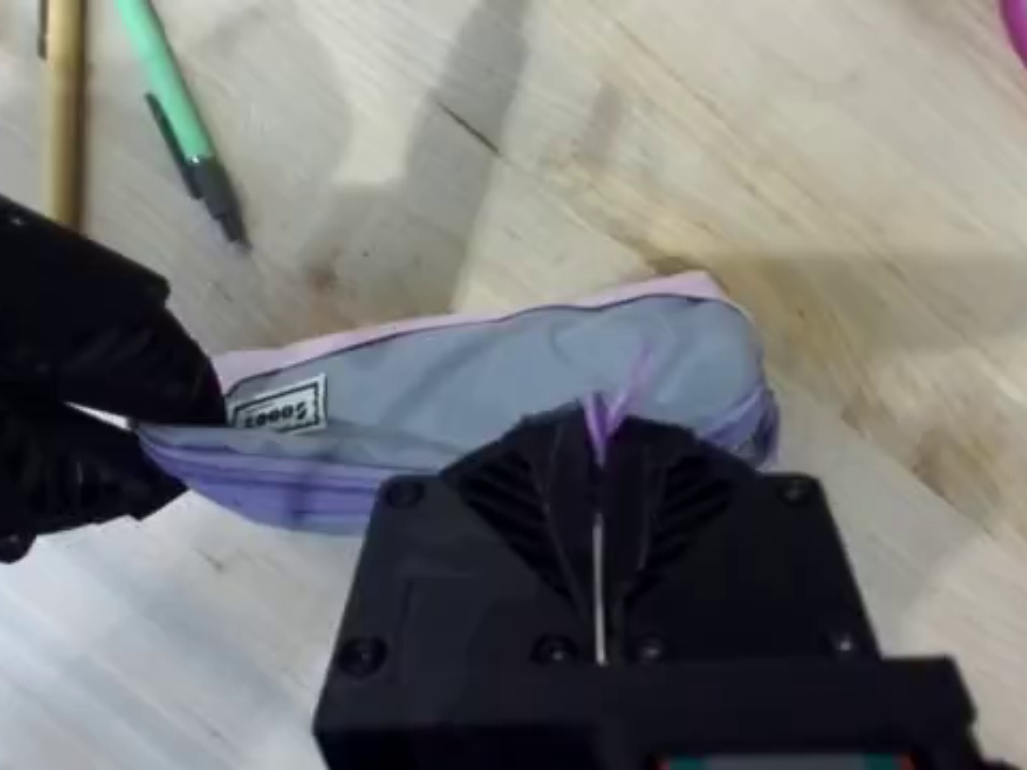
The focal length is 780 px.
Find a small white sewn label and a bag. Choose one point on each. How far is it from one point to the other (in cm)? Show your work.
Small white sewn label: pixel (287, 409), depth ≈ 26.5 cm
Bag: pixel (362, 405), depth ≈ 26.1 cm
Difference across the image ≈ 2.7 cm
Depth difference = 26.5 - 26.1 = 0.4 cm
Distance = √(difference across the image² + depth difference²) = √(2.7² + 0.4²) = 2.7 cm
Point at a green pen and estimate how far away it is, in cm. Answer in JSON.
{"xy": [178, 118], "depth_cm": 30.6}
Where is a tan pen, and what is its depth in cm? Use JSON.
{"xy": [63, 172], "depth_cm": 31.5}
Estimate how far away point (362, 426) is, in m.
0.256
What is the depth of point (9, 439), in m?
0.204
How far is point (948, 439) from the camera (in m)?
0.307
